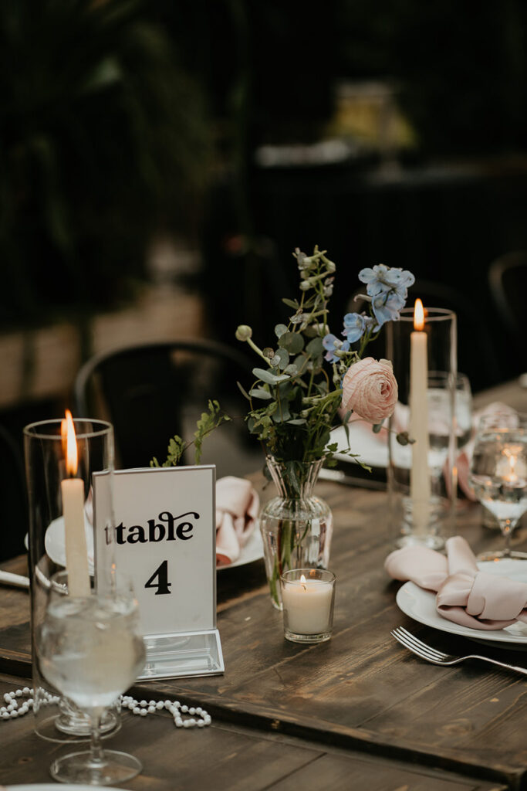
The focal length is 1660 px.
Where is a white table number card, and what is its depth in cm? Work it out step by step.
Position in the image: (166, 561)
Endpoints: (145, 468), (191, 673)
Apparent size = √((191 - 145)² + (673 - 468)²) = 210 px
Actual size ≈ 18.7 cm
Depth = focal length · actual size / apparent size = 1660 · 18.7 / 210 = 147.8 cm
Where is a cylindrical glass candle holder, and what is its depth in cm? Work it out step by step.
Position in the image: (62, 542)
Endpoints: (55, 739), (62, 422)
Apparent size = √((62 - 55)² + (739 - 422)²) = 317 px
Actual size ≈ 24.7 cm
Depth = focal length · actual size / apparent size = 1660 · 24.7 / 317 = 129.3 cm
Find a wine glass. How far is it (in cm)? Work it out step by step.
Position in the image: (92, 670)
Endpoints: (65, 572), (97, 784)
Apparent size = √((97 - 65)² + (784 - 572)²) = 214 px
Actual size ≈ 15.5 cm
Depth = focal length · actual size / apparent size = 1660 · 15.5 / 214 = 120.2 cm
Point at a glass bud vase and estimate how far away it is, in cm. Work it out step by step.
Position in the image: (295, 523)
Endpoints: (281, 608), (299, 463)
Apparent size = √((299 - 281)² + (608 - 463)²) = 146 px
Actual size ≈ 13.8 cm
Depth = focal length · actual size / apparent size = 1660 · 13.8 / 146 = 156.9 cm
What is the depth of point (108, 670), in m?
1.19
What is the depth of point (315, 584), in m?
1.50
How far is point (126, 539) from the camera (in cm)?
146.5
